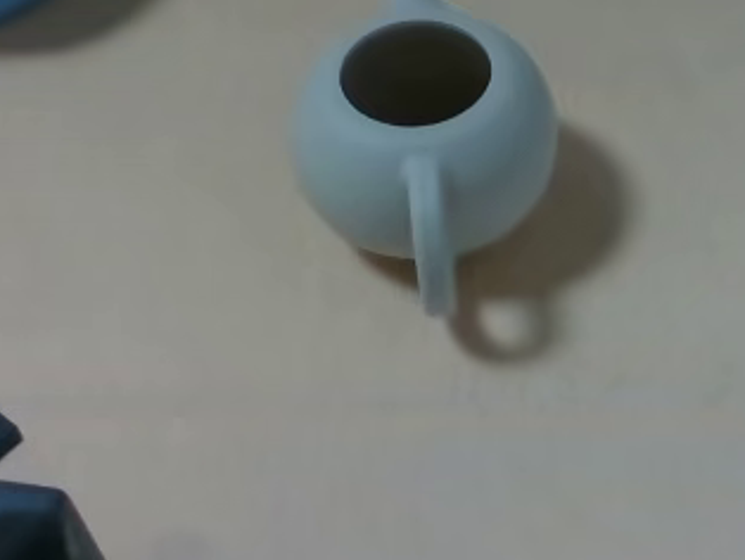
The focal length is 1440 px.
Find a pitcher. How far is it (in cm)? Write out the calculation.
Position in the image: (425, 131)
Edges: (342, 238), (511, 40)
Size in pixels = √((511 − 342)² + (238 − 40)²) = 260 px
Actual size ≈ 8.3 cm
Distance from the camera = focal length × actual size / size in pixels = 1440 × 8.3 / 260 = 46.0 cm
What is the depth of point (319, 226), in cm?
49.1
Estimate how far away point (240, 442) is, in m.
0.437
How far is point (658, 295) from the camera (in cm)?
47.1
